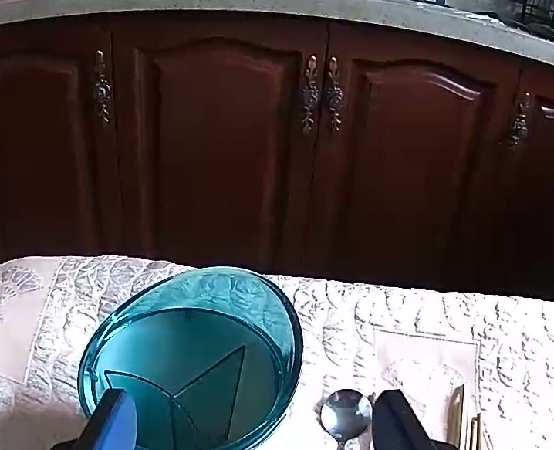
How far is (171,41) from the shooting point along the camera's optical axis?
2.707 ft

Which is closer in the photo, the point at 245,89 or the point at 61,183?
the point at 245,89

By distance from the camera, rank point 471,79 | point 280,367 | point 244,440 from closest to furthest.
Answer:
point 244,440 < point 280,367 < point 471,79

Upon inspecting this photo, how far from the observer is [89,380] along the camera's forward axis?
236mm

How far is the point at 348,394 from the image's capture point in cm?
37.1

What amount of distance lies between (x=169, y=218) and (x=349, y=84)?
478 millimetres

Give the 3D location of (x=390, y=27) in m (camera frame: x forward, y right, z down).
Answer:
(0.815, 0.214, -0.372)

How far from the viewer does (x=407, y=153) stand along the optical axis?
0.947 m

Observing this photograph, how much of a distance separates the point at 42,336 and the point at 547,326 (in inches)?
18.66

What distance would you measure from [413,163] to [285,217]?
0.299 m

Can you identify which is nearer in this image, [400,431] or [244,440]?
[400,431]

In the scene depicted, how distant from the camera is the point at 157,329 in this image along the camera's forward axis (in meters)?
0.284

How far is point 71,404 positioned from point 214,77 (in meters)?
0.687

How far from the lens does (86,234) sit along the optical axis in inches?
40.97

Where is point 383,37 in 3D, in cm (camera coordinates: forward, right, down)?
(82.5, 20.1, -35.4)

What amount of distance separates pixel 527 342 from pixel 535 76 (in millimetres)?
686

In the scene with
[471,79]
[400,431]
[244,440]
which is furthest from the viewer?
[471,79]

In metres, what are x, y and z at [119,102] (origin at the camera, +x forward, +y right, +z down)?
(0.883, -0.307, -0.249)

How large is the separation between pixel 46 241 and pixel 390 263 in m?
0.825

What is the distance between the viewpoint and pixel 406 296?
0.424 metres

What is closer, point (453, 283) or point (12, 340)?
point (12, 340)

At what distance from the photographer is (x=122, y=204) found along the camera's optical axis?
1.002 m

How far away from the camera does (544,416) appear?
36.3 centimetres
